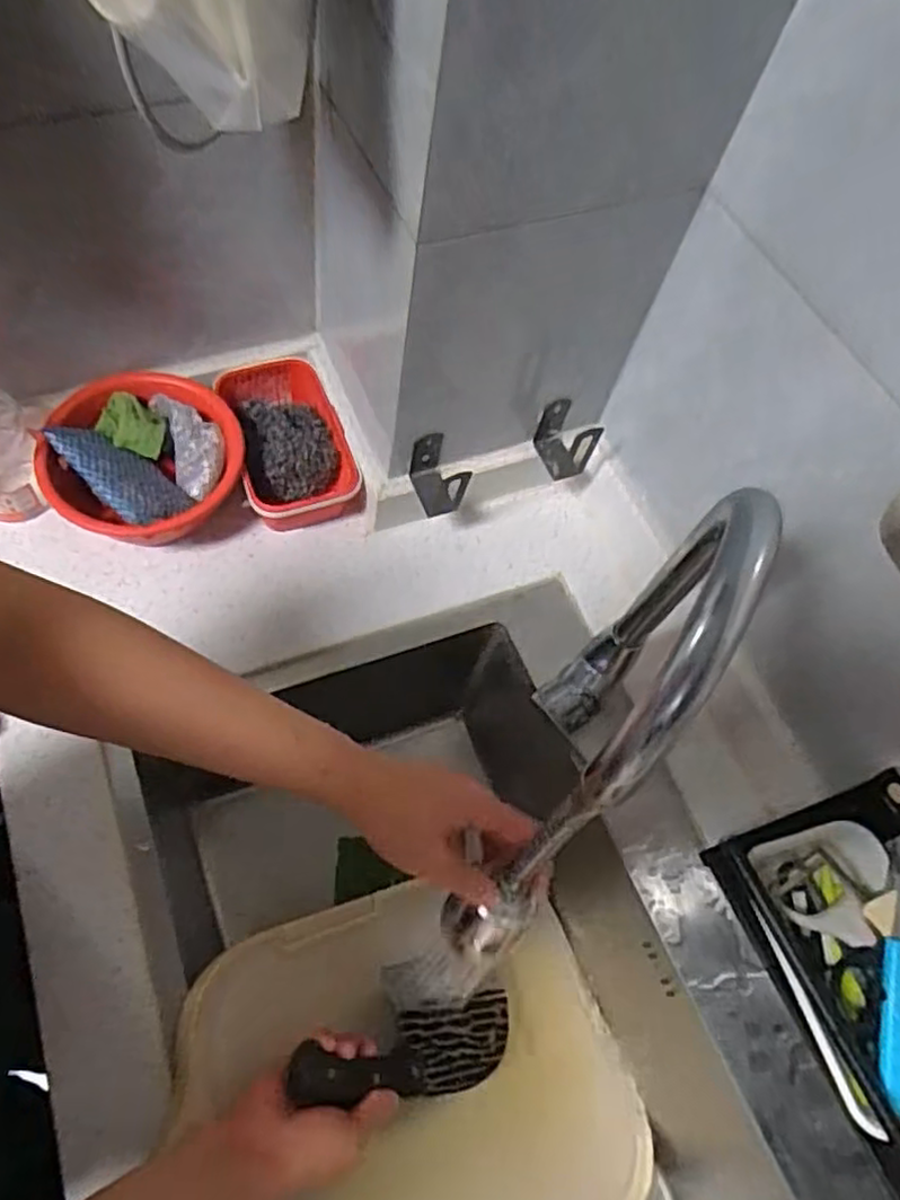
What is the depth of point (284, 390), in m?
0.726
